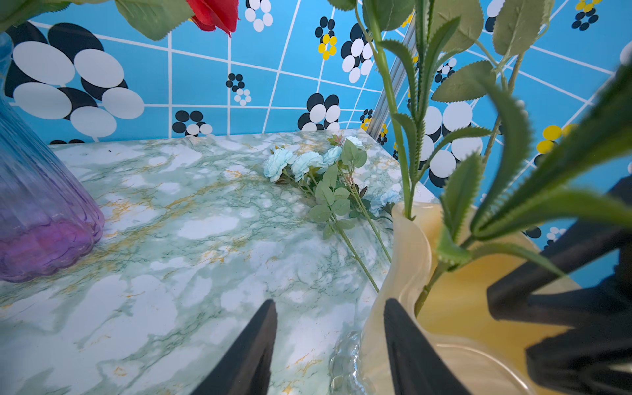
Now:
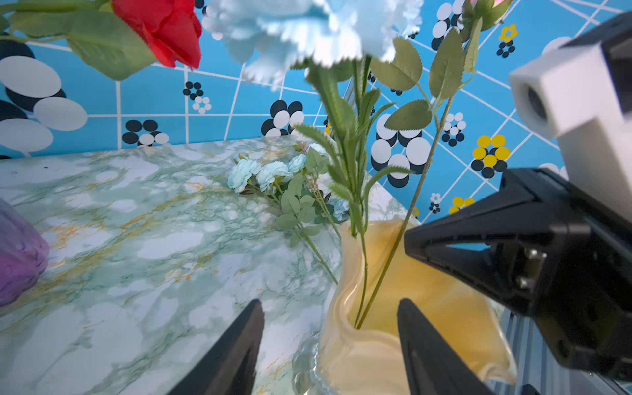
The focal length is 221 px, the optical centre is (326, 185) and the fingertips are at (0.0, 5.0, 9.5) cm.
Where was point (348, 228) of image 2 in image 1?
[402, 212]
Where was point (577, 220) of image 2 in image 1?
out of view
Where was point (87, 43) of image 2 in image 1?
[131, 3]
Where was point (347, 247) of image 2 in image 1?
[402, 233]
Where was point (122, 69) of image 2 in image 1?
[162, 27]
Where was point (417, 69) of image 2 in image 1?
[477, 24]
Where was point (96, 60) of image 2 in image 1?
[140, 22]
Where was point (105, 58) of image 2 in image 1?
[147, 18]
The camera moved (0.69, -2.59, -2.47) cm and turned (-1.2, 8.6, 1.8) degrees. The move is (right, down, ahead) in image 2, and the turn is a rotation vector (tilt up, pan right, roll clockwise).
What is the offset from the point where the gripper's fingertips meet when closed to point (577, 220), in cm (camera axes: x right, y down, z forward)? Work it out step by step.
In image 1: out of view, so can't triangulate
Depth ≈ 11.1 cm
Right of the camera = (x - centre x) · depth / focal length = (577 - 326) · 11.1 / 221 = 12.6 cm
Down from the camera = (y - centre y) · depth / focal length = (220 - 185) · 11.1 / 221 = 1.8 cm
Offset = (right, down, depth) - fingertips = (12.6, 1.8, 11.1) - (0.0, 5.0, 9.5) = (12.6, -3.2, 1.6) cm
Between the fingers? no
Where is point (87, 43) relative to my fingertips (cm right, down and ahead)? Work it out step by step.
In image 1: (131, 3)
Lens distortion: small
Without the rotation = (131, 3) rotated by (1.2, -8.6, -1.8) degrees = (50, -29)
Parallax in y = -29 - 43 = -72 px
Pixels from centre = -29 - 185 = -214 px
Depth = (focal length · move down - pixels from centre · move ahead) / parallax = (221 · (-2.59) - (-214) · (-2.47)) / (-72) = (-572.39 - 528.58) / (-72) = -1100.97 / (-72) = 15.3 cm
Right of the camera ≈ -16.6 cm
Down from the camera ≈ -9.2 cm
Offset = (right, down, depth) - fingertips = (-16.6, -9.2, 15.3) - (0.0, 5.0, 9.5) = (-16.6, -14.2, 5.8) cm
Between the fingers? no
